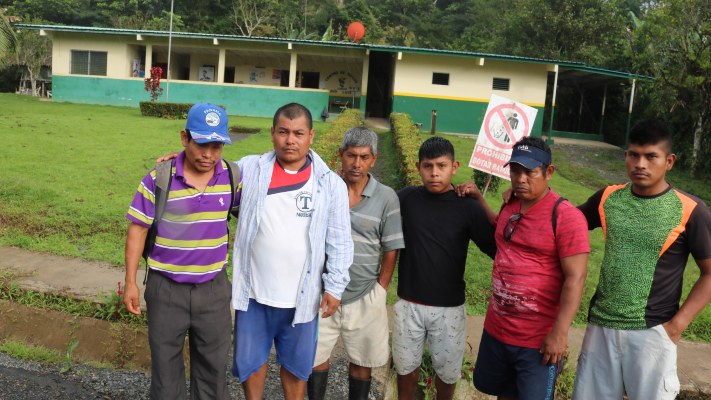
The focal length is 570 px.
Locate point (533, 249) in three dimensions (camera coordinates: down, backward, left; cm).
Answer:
(24, -272, -85)

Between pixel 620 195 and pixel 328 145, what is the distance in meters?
6.32

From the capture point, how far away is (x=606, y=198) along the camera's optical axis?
289cm

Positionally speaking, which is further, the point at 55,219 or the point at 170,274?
the point at 55,219

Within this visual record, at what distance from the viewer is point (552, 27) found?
1071 inches

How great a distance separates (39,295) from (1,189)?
3573 mm

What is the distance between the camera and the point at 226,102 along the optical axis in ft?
72.0

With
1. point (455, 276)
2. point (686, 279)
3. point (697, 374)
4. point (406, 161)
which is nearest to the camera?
point (455, 276)

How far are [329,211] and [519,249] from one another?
0.96 meters

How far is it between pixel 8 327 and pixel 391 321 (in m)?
2.99

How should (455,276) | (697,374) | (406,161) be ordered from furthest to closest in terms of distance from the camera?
(406,161) → (697,374) → (455,276)

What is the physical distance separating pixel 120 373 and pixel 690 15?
1594 centimetres

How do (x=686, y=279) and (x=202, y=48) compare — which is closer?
(x=686, y=279)

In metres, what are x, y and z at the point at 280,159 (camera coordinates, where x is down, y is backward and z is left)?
(-0.21, -2.93, 0.39)

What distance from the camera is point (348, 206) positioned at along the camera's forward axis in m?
2.97

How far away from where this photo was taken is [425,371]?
3693mm

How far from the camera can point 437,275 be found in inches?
123

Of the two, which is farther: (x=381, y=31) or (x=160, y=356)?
(x=381, y=31)

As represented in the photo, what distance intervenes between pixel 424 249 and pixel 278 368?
4.73 feet

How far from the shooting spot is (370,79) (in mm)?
26453

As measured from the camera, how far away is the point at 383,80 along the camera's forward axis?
25.9 meters

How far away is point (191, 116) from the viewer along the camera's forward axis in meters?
2.86

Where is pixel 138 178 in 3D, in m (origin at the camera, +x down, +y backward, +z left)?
(-0.33, -8.80, 3.36)
